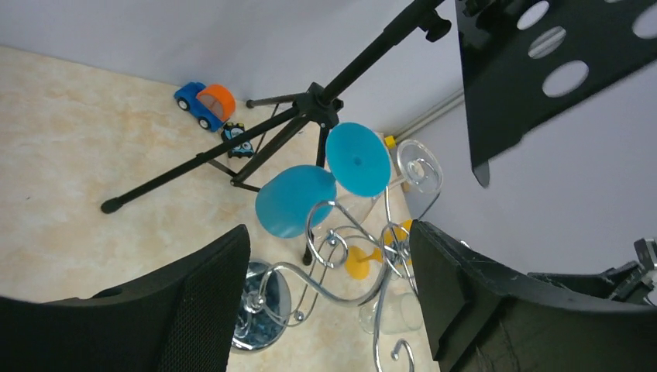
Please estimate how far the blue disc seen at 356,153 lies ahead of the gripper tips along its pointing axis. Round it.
0.15m
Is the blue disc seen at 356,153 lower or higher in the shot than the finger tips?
higher
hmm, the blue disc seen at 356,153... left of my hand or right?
right
